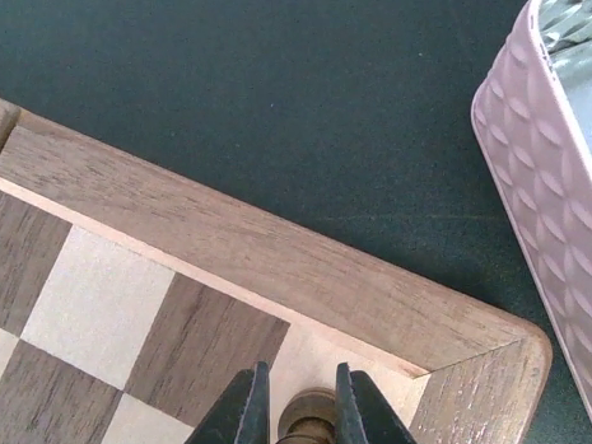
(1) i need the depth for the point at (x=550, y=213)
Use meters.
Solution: About 0.108 m
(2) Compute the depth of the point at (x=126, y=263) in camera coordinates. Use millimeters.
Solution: About 121 mm
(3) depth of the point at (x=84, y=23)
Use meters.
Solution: About 0.162 m
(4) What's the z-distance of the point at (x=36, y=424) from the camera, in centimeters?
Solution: About 11.8 cm
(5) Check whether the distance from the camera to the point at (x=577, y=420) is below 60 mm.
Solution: No
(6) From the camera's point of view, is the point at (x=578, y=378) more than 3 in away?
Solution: Yes
